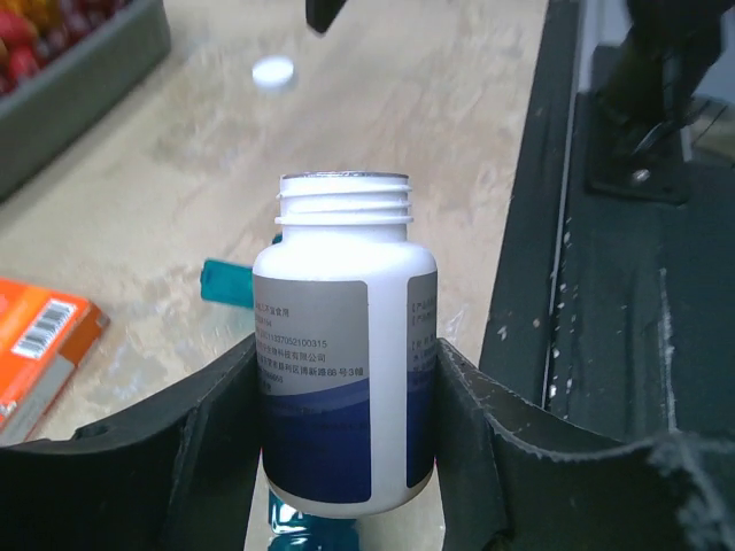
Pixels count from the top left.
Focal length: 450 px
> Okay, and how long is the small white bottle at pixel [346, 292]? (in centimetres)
approx. 8.3 cm
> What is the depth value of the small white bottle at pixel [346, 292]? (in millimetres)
approx. 100 mm
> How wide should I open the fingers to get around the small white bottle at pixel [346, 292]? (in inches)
approx. 1.8 in
